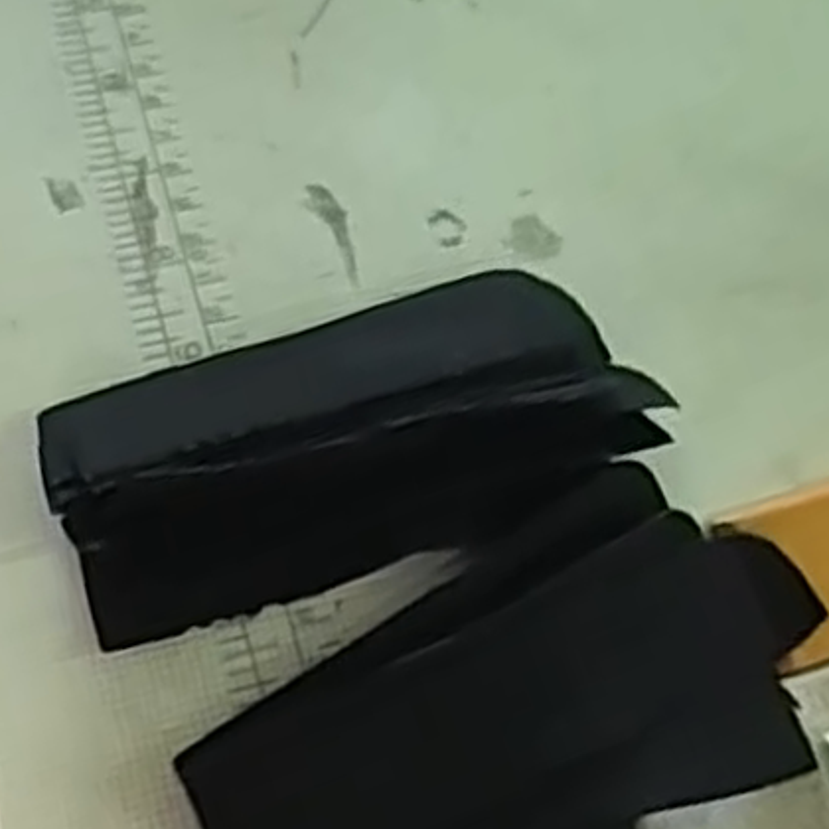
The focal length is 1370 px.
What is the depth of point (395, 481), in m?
0.26
